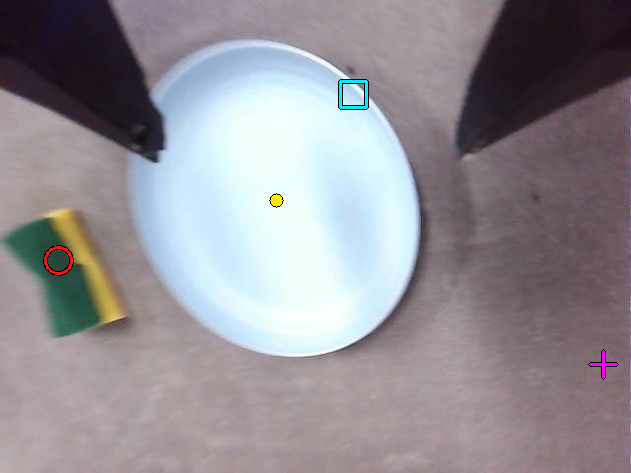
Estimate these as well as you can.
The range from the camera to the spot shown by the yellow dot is 30.5cm.
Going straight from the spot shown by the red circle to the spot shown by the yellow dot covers 19.5cm.
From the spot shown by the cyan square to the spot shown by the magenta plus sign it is 21.1cm.
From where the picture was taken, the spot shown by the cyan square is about 24.5cm away.
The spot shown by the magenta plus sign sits 26.0cm from the camera.
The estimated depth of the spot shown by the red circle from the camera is 36.5cm.
